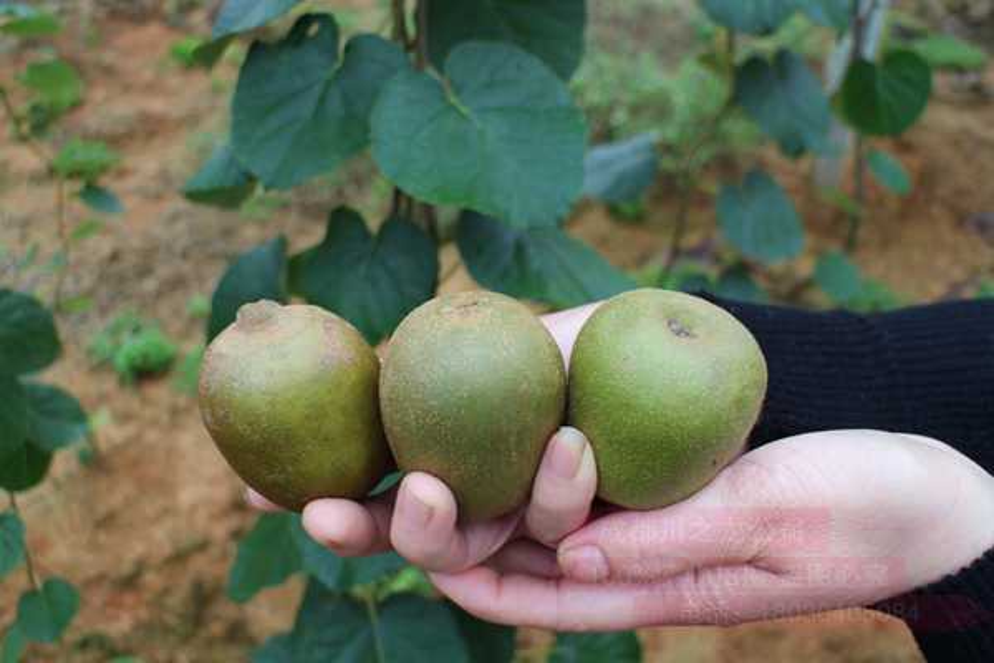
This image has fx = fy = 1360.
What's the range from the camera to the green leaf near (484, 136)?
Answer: 50.2 cm.
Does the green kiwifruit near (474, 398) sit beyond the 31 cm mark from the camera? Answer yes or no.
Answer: Yes.
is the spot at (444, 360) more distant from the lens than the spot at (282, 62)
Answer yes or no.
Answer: No.
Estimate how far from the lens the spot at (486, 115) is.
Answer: 50.6 cm.
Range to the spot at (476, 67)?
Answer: 51.4 cm.
